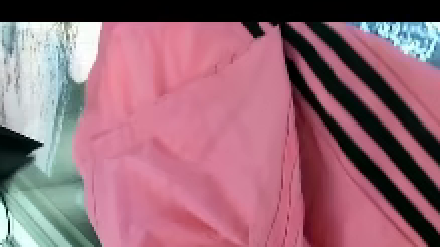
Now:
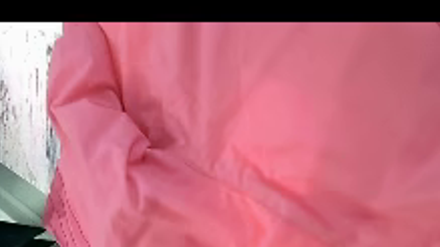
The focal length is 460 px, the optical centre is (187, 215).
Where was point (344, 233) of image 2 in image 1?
out of view
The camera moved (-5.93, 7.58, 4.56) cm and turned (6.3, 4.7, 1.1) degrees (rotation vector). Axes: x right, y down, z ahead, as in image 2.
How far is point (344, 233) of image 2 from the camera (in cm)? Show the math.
In image 1: out of view, so can't triangulate
Depth ≈ 32.3 cm
